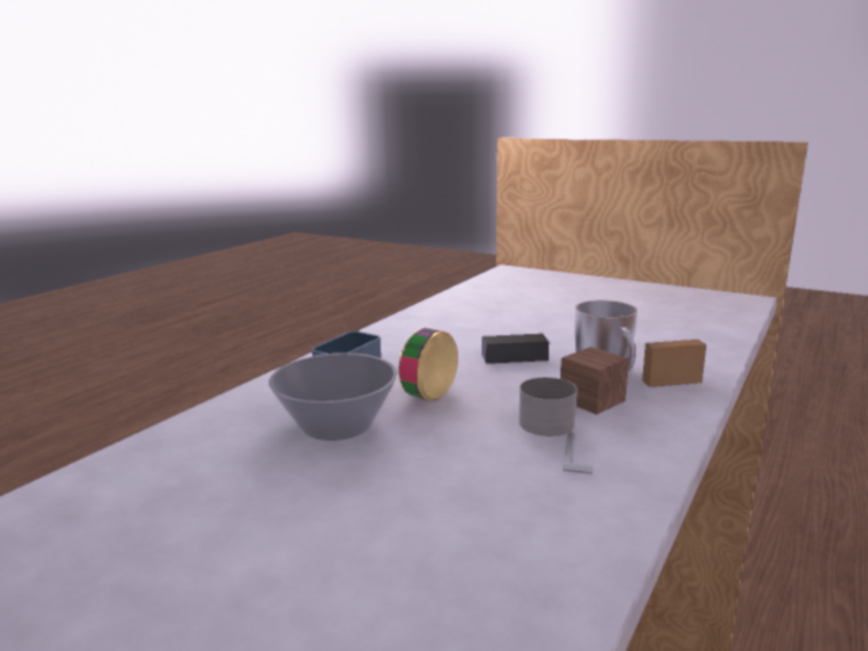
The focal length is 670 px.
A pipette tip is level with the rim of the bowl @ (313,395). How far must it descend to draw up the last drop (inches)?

approximately 2.2 inches

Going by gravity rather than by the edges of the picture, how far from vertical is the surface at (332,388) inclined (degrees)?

approximately 29 degrees

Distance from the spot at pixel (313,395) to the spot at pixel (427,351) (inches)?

approximately 5.6 inches

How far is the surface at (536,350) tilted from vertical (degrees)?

approximately 0 degrees

